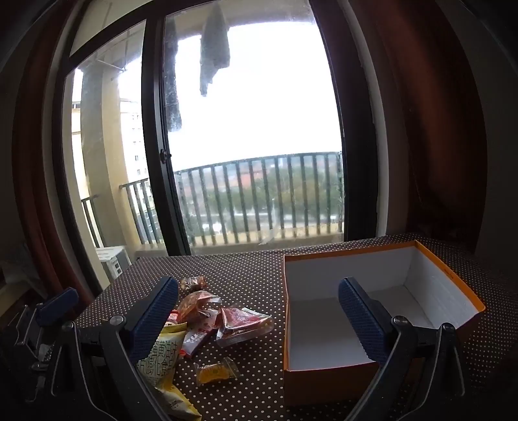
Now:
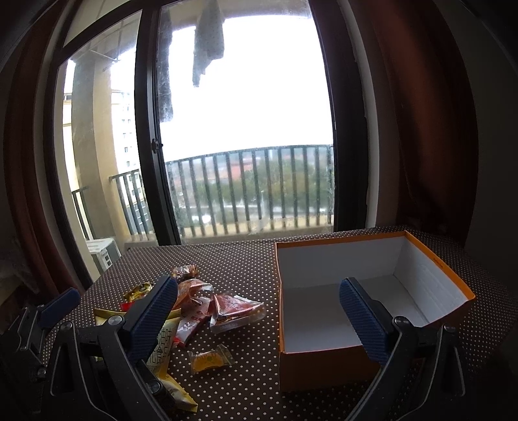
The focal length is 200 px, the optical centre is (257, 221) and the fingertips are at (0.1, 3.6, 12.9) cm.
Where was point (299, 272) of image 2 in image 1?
[307, 285]
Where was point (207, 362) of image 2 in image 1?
[213, 375]
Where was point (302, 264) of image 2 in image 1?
[310, 277]
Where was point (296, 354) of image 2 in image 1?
[300, 372]
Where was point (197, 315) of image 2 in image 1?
[205, 327]
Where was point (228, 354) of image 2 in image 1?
[234, 366]
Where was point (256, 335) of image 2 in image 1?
[263, 348]
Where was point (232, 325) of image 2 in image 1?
[239, 338]
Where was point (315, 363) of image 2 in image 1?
[319, 382]
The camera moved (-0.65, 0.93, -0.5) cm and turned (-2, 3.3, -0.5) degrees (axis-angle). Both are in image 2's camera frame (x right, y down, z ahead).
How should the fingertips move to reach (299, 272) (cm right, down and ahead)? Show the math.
Match in image 1: (307, 285)
Lens distortion: small
Corrected for the turn = (307, 285) rotated by (2, -3.3, 0.5) degrees = (294, 277)
Shift in x = 294 - 299 = -5 px, too small to triangulate
Estimated depth ~ 35.8 cm
Right of the camera ~ 7.8 cm
Down from the camera ~ 9.6 cm
Offset = (right, down, depth) - fingertips = (7.8, 9.6, 35.8) - (0.1, 3.6, 12.9) = (7.7, 6.0, 22.9) cm
Between the fingers? no
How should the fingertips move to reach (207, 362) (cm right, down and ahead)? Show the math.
Match in image 1: (213, 375)
Lens distortion: too large to triangulate
Estimated depth ~ 22.2 cm
Right of the camera ~ -7.0 cm
Down from the camera ~ 19.8 cm
Offset = (right, down, depth) - fingertips = (-7.0, 19.8, 22.2) - (0.1, 3.6, 12.9) = (-7.1, 16.2, 9.3) cm
Between the fingers? no
